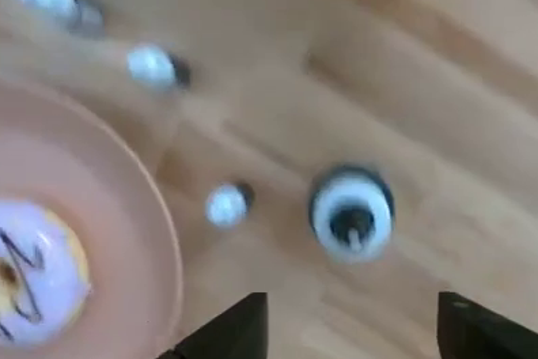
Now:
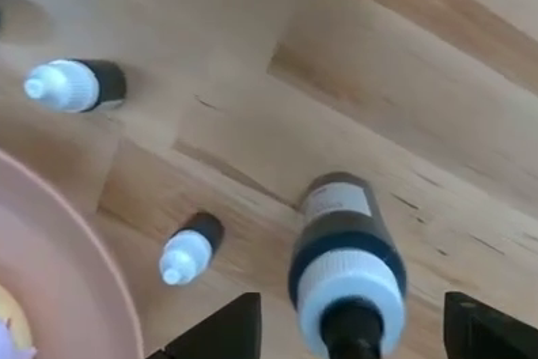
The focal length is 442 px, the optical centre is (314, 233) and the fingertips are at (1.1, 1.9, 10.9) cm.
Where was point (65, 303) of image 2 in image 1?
[121, 251]
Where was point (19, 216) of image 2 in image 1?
[95, 174]
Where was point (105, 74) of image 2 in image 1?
[177, 63]
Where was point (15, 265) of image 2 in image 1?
[84, 214]
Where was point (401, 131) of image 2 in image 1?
[404, 125]
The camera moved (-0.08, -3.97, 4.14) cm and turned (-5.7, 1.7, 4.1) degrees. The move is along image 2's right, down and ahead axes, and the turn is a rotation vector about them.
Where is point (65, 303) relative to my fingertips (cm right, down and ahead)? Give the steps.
Match in image 1: (121, 251)
Lens distortion: small
With the camera's turn undone = (121, 251) rotated by (5.7, -1.7, -4.1) degrees = (106, 221)
Disparity in y = 221 - 303 = -82 px
Pixels from centre = 221 - 233 = -12 px
Depth = (focal length · move down - pixels from centre · move ahead) / disparity = (442 · (-3.97) - (-12) · 4.14) / (-82) = (-1754.74 - (-49.68)) / (-82) = -1705.06 / (-82) = 20.8 cm
Right of the camera = (x - centre x) · depth / focal length = (65 - 314) · 20.8 / 442 = -11.7 cm
Down from the camera = (y - centre y) · depth / focal length = (303 - 233) · 20.8 / 442 = 3.3 cm
From the fingertips = (right, down, depth) - fingertips = (-11.7, 3.3, 20.8) - (1.1, 1.9, 10.9) = (-12.8, 1.4, 9.9) cm
Between the fingers? no
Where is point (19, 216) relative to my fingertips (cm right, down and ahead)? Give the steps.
Match in image 1: (95, 174)
Lens distortion: small
With the camera's turn undone = (95, 174) rotated by (5.7, -1.7, -4.1) degrees = (69, 144)
Disparity in y = 144 - 216 = -72 px
Pixels from centre = 144 - 233 = -89 px
Depth = (focal length · move down - pixels from centre · move ahead) / disparity = (442 · (-3.97) - (-89) · 4.14) / (-72) = (-1754.74 - (-368.46)) / (-72) = -1386.28 / (-72) = 19.3 cm
Right of the camera ≈ -13.1 cm
Down from the camera ≈ -0.7 cm
From the fingertips = (right, down, depth) - fingertips = (-13.1, -0.7, 19.3) - (1.1, 1.9, 10.9) = (-14.2, -2.6, 8.4) cm
Between the fingers? no
